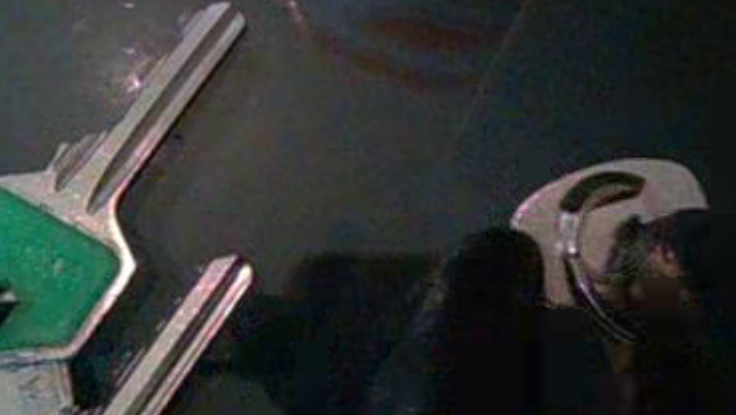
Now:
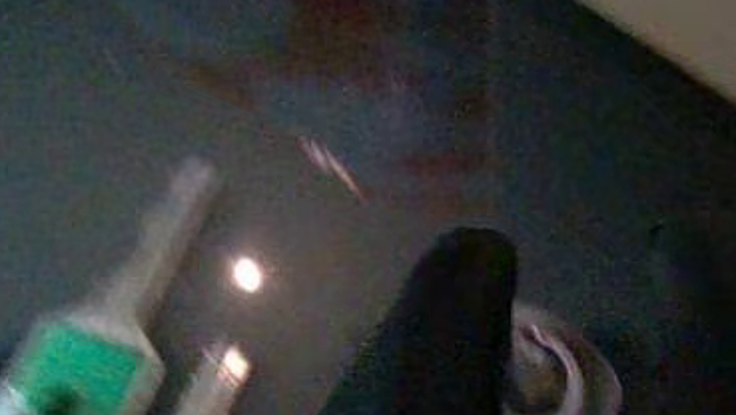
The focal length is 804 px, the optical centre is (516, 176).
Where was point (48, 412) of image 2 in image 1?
out of view
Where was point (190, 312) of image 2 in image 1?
[181, 206]
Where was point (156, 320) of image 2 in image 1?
[133, 208]
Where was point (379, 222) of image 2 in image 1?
[451, 140]
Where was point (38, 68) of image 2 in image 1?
out of view
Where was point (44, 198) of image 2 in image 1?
out of view
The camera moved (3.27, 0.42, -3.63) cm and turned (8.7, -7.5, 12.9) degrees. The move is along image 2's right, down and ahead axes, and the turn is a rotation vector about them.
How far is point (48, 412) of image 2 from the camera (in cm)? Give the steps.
Match in image 1: out of view, so can't triangulate
Estimated depth ≈ 13.6 cm
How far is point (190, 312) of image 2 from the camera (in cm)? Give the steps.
Match in image 1: (181, 206)
Lens distortion: small
With the camera's turn undone = (181, 206) rotated by (-8.7, 7.5, -12.9) degrees = (320, 387)
Parallax in x = 320 - 190 = 130 px
Pixels from centre = 320 - 516 = -196 px
Depth = (focal length · move right - pixels from centre · move ahead) / parallax = (804 · 3.27 - (-196) · (-3.63)) / 130 = (2629.08 - 711.48) / 130 = 1917.6 / 130 = 14.8 cm
